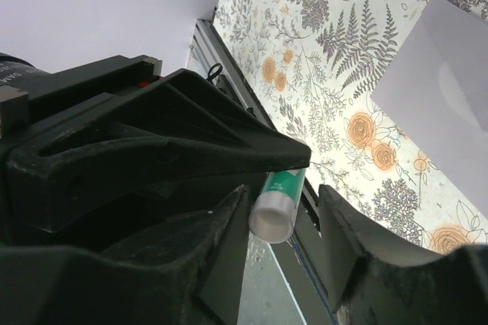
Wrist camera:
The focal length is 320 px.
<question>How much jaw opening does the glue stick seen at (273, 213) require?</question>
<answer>18 mm.</answer>
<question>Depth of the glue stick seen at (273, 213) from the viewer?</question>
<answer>134 mm.</answer>
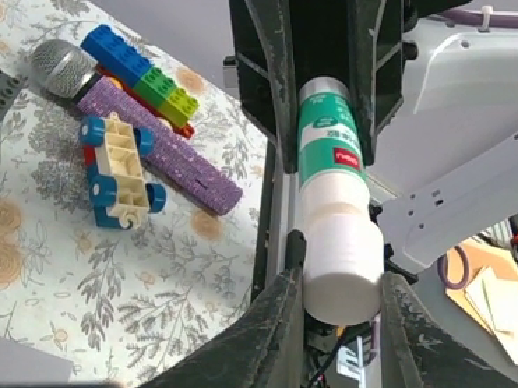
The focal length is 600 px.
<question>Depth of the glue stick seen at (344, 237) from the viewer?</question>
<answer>146 mm.</answer>
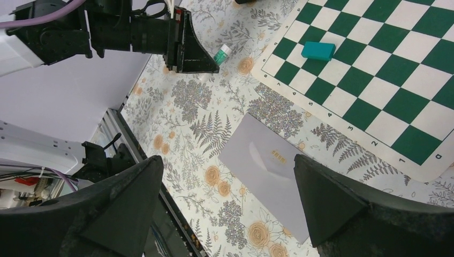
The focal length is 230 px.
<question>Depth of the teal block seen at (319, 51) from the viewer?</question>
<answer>378 mm.</answer>
